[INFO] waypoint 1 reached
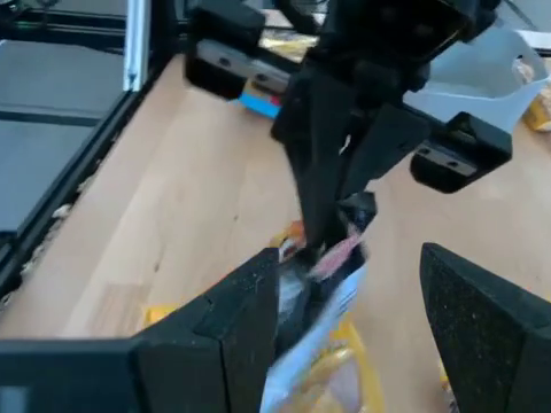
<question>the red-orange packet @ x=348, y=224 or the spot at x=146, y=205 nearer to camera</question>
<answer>The red-orange packet @ x=348, y=224.</answer>
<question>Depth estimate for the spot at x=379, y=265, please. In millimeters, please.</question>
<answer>292 mm.</answer>
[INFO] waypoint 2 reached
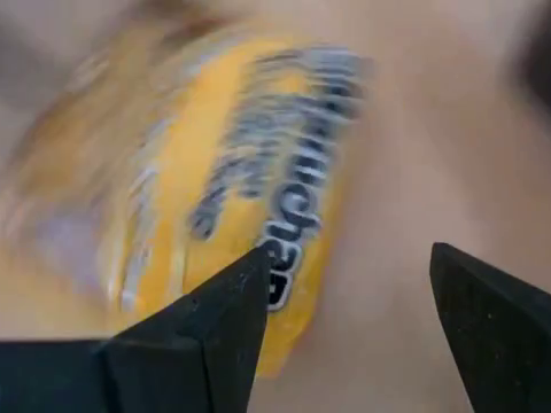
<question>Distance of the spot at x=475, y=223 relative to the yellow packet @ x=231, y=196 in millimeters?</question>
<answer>90 mm.</answer>
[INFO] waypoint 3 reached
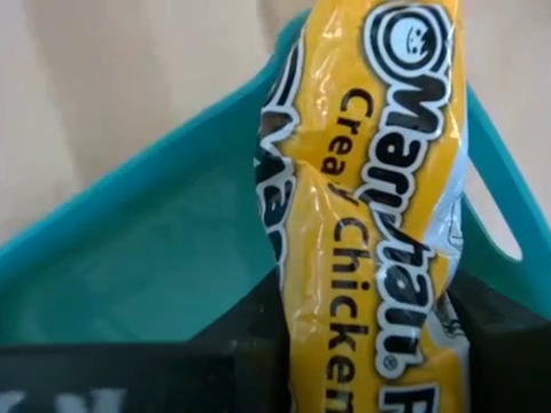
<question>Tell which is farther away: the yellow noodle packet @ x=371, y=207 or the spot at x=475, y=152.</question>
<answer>The spot at x=475, y=152.</answer>
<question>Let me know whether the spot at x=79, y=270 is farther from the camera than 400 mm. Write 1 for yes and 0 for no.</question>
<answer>0</answer>
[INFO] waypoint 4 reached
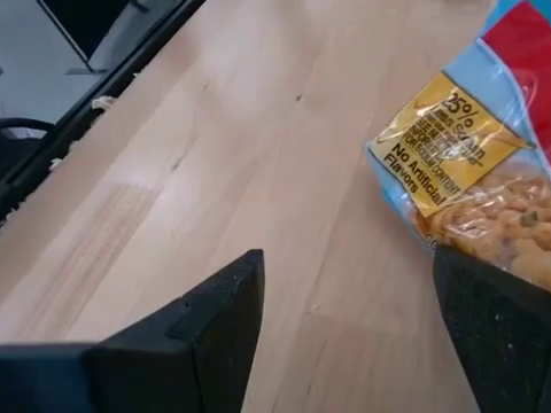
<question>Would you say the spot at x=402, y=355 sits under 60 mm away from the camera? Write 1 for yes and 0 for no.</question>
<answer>0</answer>
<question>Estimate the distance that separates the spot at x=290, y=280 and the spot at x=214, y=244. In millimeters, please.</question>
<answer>40 mm.</answer>
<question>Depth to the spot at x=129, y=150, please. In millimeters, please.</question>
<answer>225 mm.</answer>
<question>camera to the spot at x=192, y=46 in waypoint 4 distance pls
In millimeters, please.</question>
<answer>287 mm.</answer>
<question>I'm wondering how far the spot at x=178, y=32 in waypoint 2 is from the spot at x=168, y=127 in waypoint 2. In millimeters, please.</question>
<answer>61 mm.</answer>
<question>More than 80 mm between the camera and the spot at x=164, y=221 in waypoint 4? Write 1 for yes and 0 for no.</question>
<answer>1</answer>
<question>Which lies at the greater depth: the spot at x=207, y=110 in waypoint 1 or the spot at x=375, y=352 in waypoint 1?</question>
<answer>The spot at x=207, y=110 in waypoint 1.</answer>
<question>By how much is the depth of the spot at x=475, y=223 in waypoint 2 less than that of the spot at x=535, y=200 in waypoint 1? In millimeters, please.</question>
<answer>206 mm.</answer>
